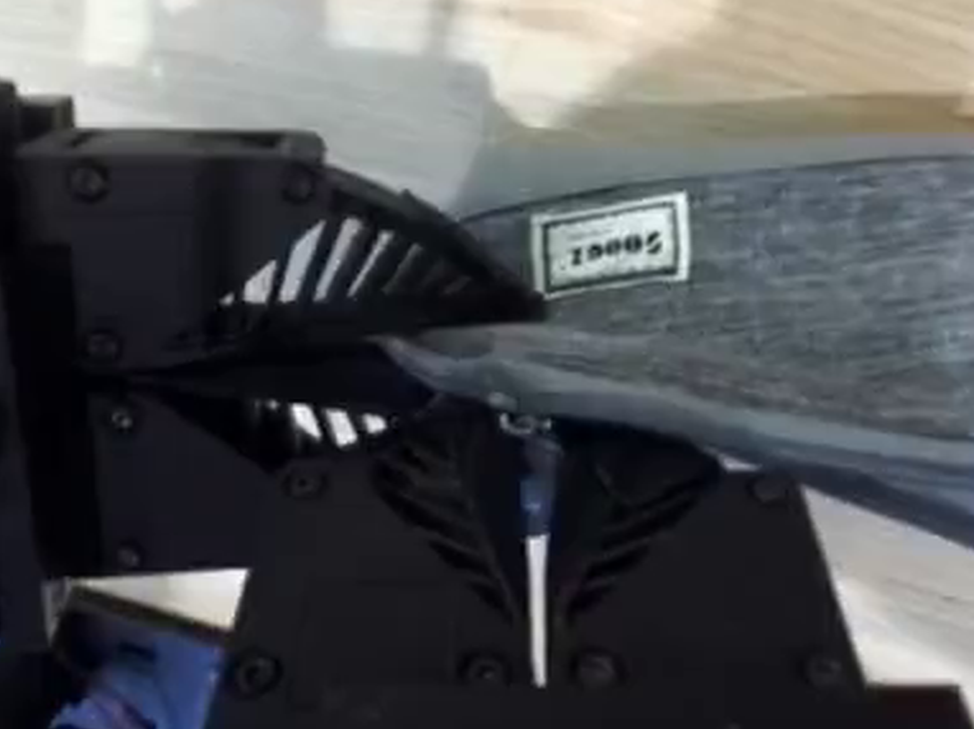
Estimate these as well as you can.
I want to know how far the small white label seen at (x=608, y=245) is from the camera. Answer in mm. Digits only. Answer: 210
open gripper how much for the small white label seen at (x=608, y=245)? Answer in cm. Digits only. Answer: 1.9
